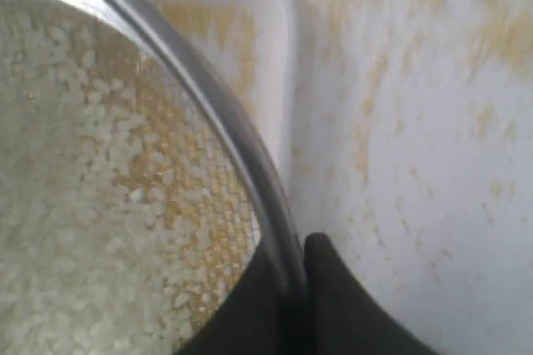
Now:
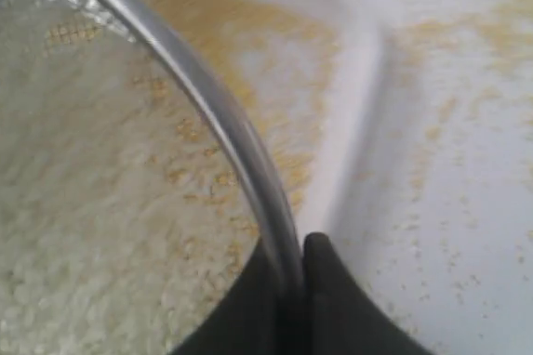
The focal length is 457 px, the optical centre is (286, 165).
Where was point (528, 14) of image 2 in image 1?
out of view
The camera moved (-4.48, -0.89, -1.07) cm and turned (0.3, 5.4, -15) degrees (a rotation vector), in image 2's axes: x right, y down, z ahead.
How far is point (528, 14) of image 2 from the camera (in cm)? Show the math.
Match in image 1: out of view, so can't triangulate
Depth by eye ≈ 22.1 cm
